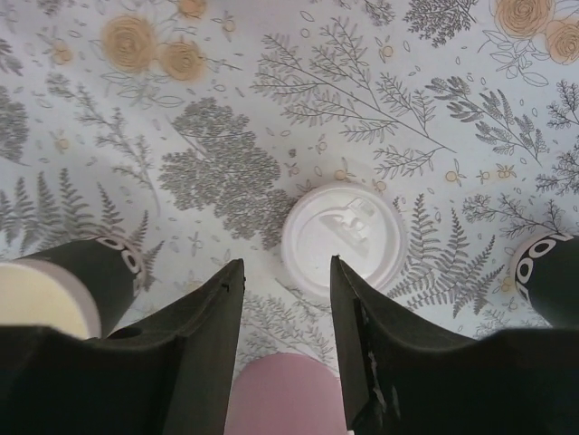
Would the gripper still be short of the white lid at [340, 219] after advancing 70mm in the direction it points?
yes

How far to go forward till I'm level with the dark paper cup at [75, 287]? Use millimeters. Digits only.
16

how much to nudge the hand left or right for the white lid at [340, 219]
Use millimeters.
right 40

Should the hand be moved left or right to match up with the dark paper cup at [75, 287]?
left

